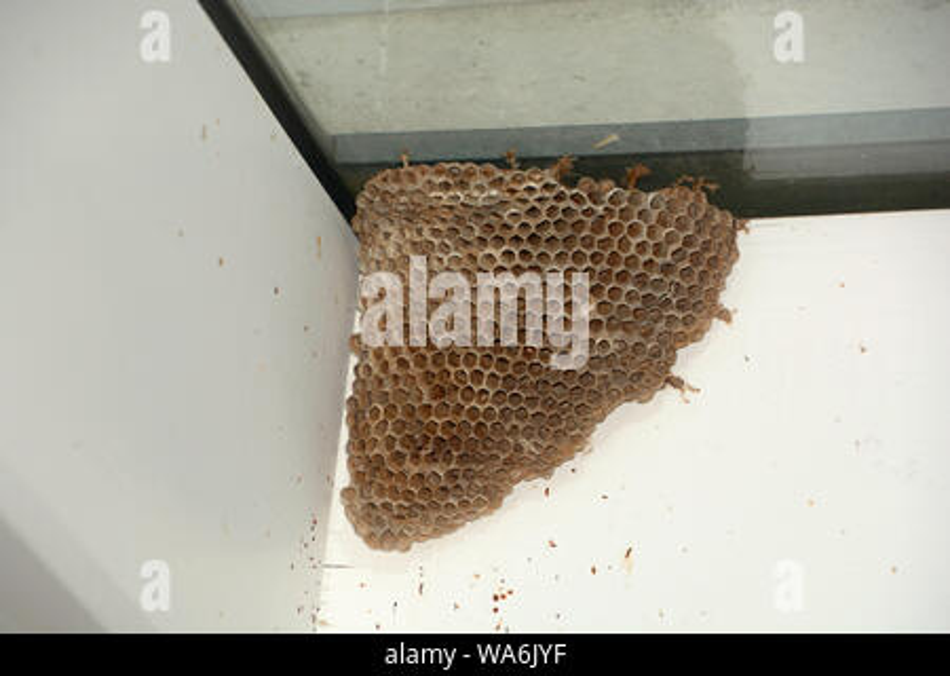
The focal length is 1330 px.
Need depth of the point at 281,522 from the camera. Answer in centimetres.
48.0 centimetres
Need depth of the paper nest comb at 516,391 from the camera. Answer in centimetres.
49.9 centimetres
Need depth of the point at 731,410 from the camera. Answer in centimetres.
50.6 centimetres
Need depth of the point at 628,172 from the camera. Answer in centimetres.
51.4 centimetres
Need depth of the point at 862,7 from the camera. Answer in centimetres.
45.2 centimetres
